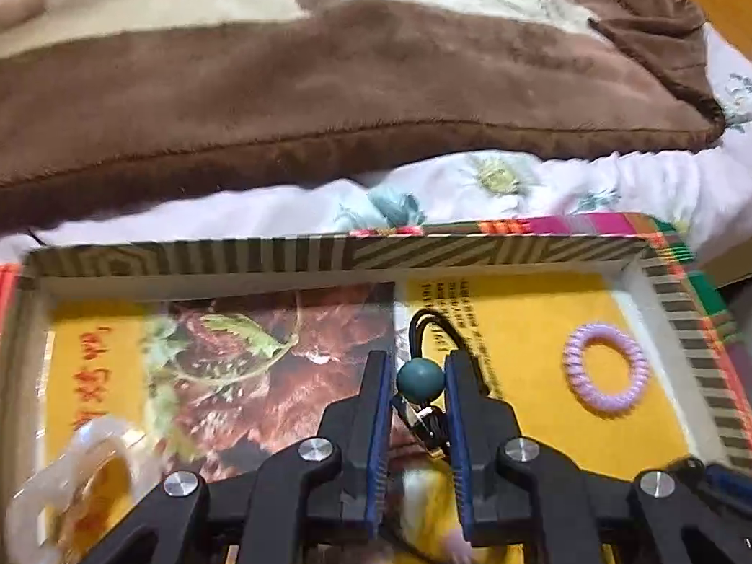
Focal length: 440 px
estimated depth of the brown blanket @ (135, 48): 34.7 cm
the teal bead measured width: 1.2 cm
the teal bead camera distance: 11.1 cm
